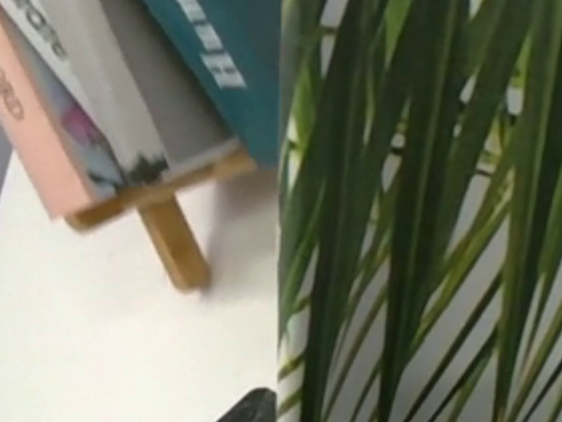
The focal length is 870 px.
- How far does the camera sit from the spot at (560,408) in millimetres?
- 64 mm
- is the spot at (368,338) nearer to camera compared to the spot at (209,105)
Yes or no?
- Yes
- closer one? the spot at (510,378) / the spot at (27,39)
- The spot at (510,378)
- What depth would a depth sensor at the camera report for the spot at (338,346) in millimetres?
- 65 mm
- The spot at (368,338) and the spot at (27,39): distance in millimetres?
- 478 mm
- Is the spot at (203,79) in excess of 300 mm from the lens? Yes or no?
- Yes
